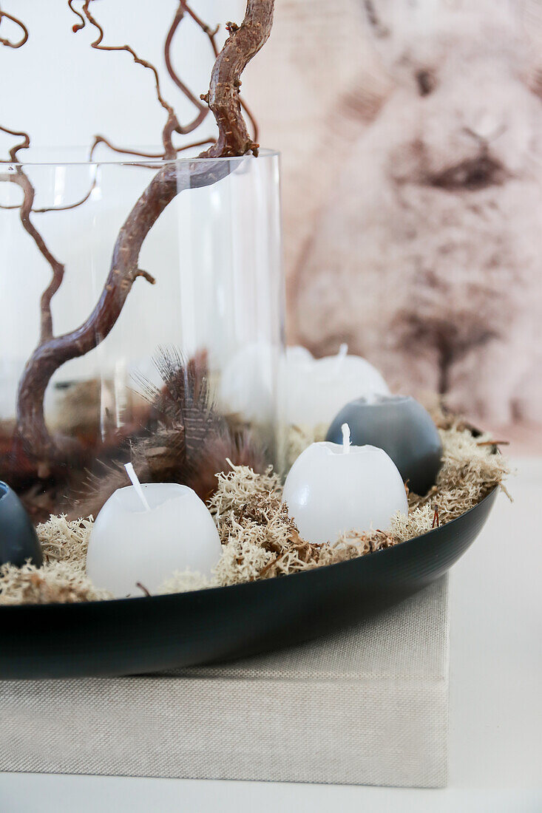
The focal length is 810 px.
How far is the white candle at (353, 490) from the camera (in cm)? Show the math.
Edge pixels: (295, 525), (394, 463)
Actual size ≈ 6.1 cm
Apparent size = sqrt((394 - 295)^2 + (525 - 463)^2) = 117 px
Distance = focal length * actual size / apparent size = 810 * 6.1 / 117 = 42.2 cm
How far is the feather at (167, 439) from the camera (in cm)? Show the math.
Edge pixels: (68, 514), (242, 422)
Actual size ≈ 10.9 cm
Apparent size = sqrt((242 - 68)^2 + (514 - 422)^2) = 197 px
Distance = focal length * actual size / apparent size = 810 * 10.9 / 197 = 44.8 cm
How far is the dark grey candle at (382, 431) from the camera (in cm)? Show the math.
Edge pixels: (340, 410), (440, 469)
Actual size ≈ 7.2 cm
Apparent size = sqrt((440 - 340)^2 + (469 - 410)^2) = 116 px
Distance = focal length * actual size / apparent size = 810 * 7.2 / 116 = 50.3 cm
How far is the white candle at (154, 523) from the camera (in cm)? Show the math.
Edge pixels: (88, 544), (221, 545)
Actual size ≈ 6.0 cm
Apparent size = sqrt((221 - 88)^2 + (545 - 544)^2) = 133 px
Distance = focal length * actual size / apparent size = 810 * 6.0 / 133 = 36.5 cm
